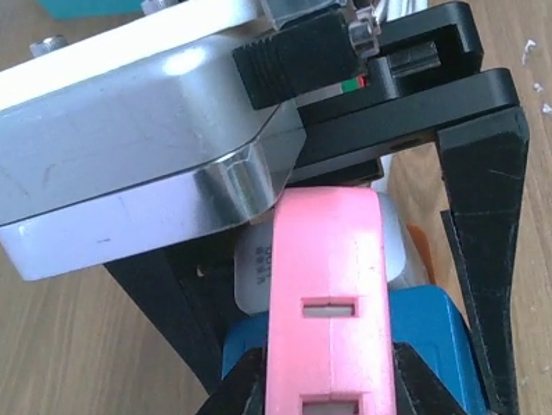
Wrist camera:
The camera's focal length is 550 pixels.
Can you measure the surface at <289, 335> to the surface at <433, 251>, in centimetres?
16.3 cm
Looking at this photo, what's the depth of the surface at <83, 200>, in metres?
0.084 m
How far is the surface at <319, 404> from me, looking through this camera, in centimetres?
7.2 cm
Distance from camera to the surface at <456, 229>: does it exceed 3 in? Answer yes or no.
yes
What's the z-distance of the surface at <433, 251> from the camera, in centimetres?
22.4 cm
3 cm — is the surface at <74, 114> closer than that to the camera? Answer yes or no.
no
